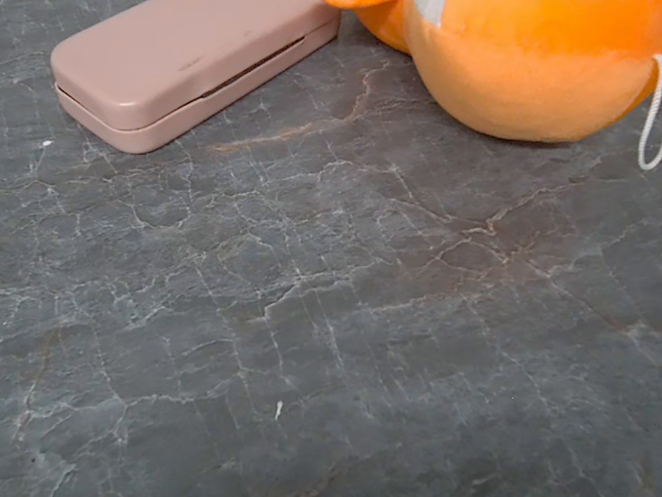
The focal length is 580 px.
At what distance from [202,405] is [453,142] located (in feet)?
0.574

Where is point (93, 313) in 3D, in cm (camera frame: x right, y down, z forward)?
(-9.1, 2.3, 22.0)

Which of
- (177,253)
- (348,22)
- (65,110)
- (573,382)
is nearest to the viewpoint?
(573,382)

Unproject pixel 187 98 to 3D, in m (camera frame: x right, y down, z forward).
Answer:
(-0.069, -0.067, 0.275)

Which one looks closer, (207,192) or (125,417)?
(125,417)

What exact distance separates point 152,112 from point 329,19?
0.402ft

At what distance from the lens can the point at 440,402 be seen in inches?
8.11

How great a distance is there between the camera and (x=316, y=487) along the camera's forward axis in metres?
0.185

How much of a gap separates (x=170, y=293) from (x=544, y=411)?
144mm

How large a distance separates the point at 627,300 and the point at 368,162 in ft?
0.413

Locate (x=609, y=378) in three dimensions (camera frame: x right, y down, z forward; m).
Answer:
(0.102, 0.044, 0.216)

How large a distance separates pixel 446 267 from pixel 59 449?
156 mm

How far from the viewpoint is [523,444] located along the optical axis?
0.650 feet

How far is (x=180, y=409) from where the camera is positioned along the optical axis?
0.198 metres

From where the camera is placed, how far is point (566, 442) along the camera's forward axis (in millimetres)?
200

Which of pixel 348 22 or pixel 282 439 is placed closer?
pixel 282 439

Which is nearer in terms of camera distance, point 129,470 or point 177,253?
point 129,470

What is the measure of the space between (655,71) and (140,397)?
232 millimetres

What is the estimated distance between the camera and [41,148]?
0.277 meters

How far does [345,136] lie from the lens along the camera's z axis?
11.59 inches

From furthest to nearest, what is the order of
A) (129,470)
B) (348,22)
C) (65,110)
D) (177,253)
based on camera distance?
1. (348,22)
2. (65,110)
3. (177,253)
4. (129,470)

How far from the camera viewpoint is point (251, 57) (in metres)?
0.297

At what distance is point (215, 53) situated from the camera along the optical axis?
28.3cm
